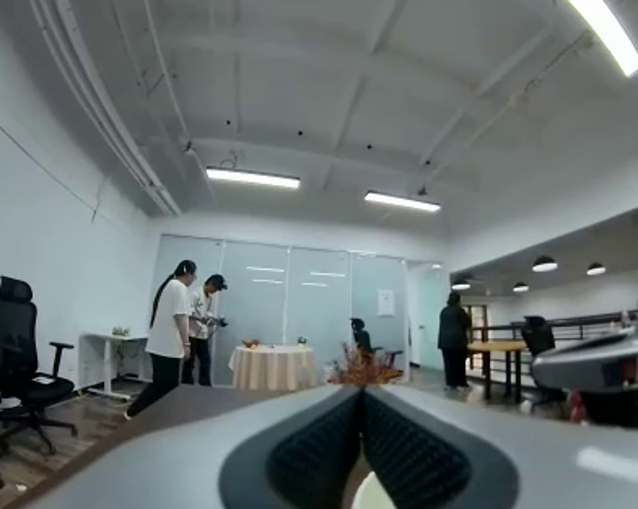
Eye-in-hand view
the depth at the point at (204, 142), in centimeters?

About 323.2 centimeters.

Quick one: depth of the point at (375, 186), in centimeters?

About 442.6 centimeters.

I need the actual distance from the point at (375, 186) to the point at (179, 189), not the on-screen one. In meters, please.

About 3.485 meters.

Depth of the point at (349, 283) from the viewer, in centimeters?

About 410.9 centimeters.

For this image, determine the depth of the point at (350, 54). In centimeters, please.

About 210.4 centimeters.

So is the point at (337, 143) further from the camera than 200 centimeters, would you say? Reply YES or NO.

YES.

